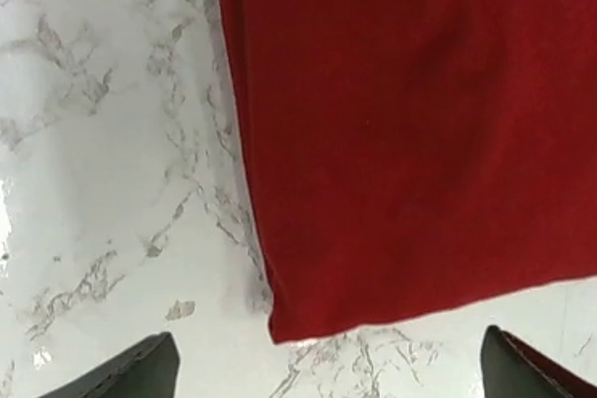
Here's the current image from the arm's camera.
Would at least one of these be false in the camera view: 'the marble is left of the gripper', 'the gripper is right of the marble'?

no

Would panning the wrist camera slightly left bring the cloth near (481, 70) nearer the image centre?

no

